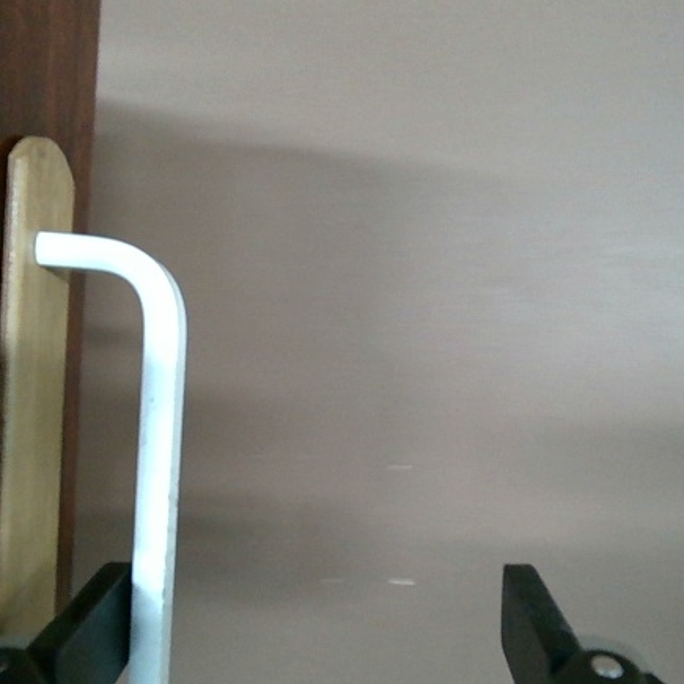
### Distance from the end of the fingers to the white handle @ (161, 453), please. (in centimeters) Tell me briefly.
The distance from the fingertips to the white handle @ (161, 453) is 6.2 cm.

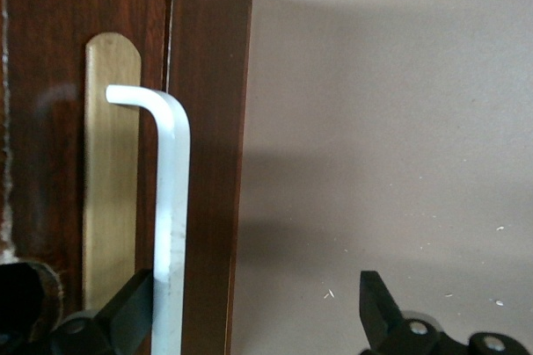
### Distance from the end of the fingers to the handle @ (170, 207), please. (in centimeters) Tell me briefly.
The distance from the fingertips to the handle @ (170, 207) is 6.3 cm.

